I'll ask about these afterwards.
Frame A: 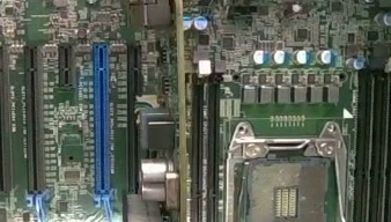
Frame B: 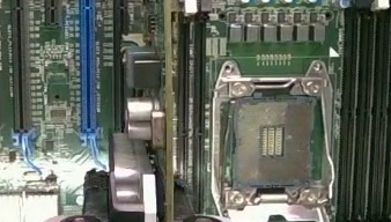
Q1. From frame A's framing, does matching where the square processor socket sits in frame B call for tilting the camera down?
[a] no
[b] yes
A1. b

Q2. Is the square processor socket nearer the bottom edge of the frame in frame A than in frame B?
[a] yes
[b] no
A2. a

